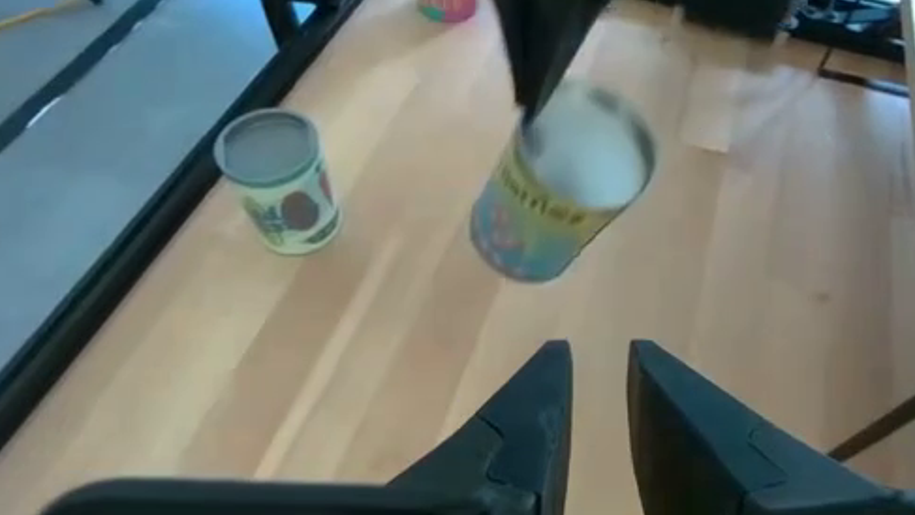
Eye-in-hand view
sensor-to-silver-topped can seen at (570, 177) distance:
0.278 meters.
